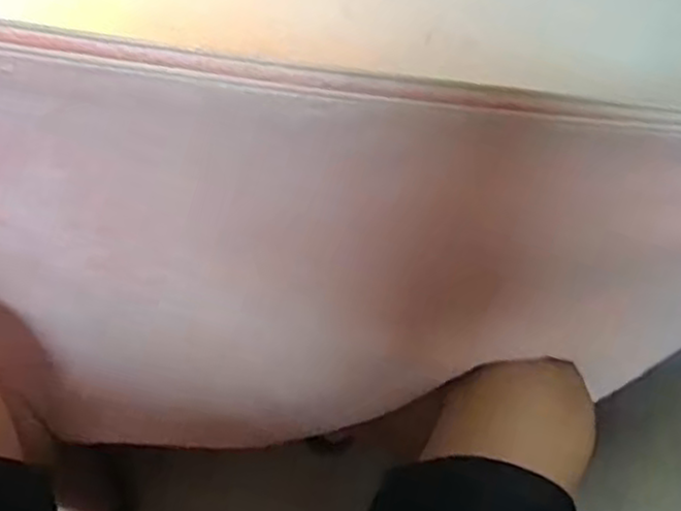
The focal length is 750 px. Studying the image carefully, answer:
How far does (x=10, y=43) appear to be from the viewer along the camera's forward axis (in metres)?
0.35

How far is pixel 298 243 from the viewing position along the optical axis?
54.8 cm

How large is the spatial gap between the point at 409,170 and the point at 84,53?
0.19 m

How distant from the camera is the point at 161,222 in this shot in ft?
1.82

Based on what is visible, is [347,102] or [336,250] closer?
[347,102]

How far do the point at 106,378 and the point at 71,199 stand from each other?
11.06 inches

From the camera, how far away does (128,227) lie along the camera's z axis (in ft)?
1.84

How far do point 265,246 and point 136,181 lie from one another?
0.12 metres

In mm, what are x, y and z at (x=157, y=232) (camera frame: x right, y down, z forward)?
(-141, -18, 569)

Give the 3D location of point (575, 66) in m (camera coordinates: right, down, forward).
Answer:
(0.225, -0.183, 0.721)

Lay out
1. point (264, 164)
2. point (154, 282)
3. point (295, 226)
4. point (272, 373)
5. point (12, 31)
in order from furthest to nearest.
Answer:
1. point (272, 373)
2. point (154, 282)
3. point (295, 226)
4. point (264, 164)
5. point (12, 31)

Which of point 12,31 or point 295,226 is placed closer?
point 12,31

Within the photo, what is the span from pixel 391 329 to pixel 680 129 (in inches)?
11.78

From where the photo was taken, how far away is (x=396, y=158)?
0.43 m

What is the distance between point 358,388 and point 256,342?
0.340 feet

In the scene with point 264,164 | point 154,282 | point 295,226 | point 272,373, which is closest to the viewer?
point 264,164

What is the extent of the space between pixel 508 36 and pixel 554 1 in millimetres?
67

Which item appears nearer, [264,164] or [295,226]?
[264,164]

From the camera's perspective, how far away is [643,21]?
729mm

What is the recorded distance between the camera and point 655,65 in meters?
0.70

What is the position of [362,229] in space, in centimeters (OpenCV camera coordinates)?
(1.4, -1.8, 51.0)

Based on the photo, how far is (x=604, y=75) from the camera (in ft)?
2.33

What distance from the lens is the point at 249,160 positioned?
0.46 meters
